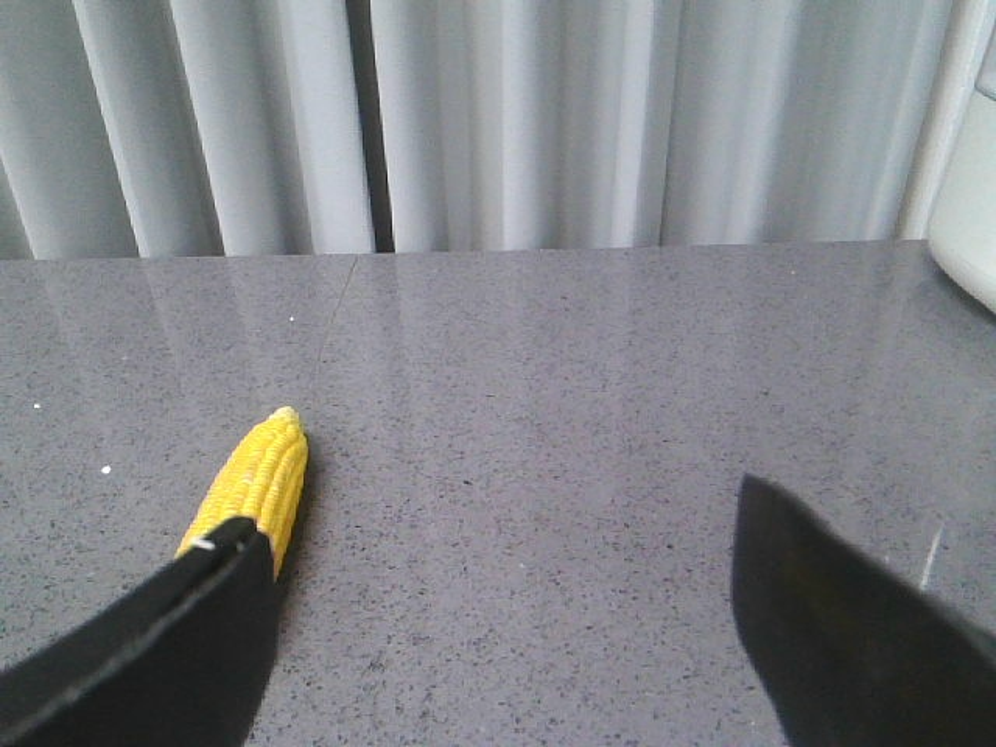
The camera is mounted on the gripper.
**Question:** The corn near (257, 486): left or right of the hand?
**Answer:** left

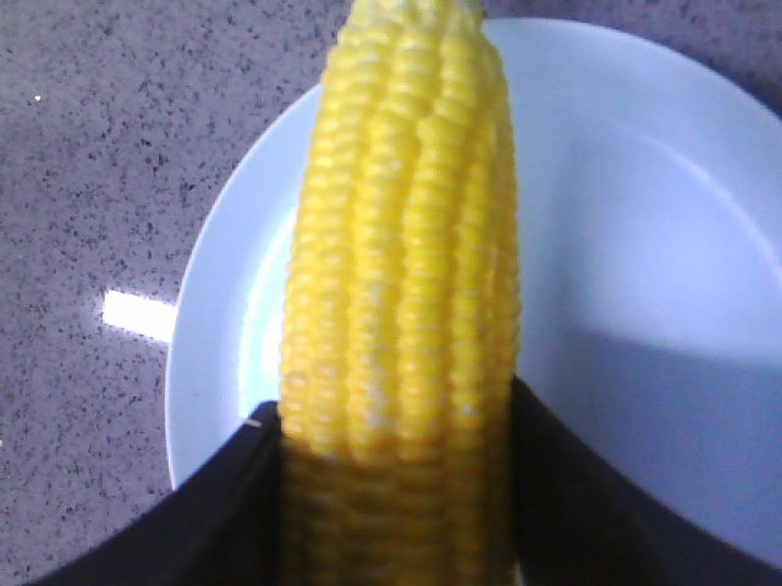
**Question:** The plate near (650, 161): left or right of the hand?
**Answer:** right

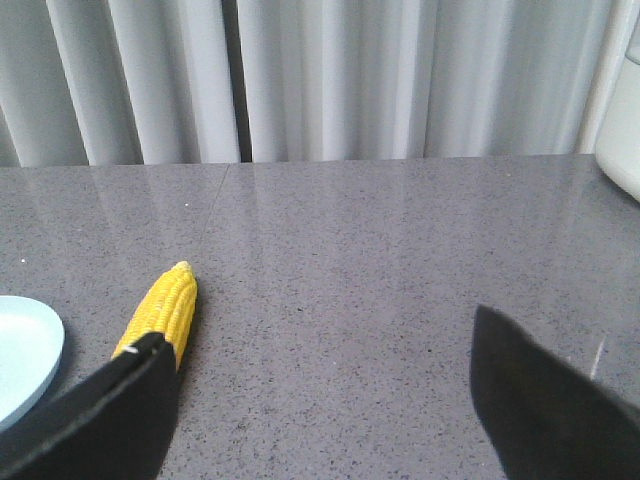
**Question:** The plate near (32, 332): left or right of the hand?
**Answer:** left

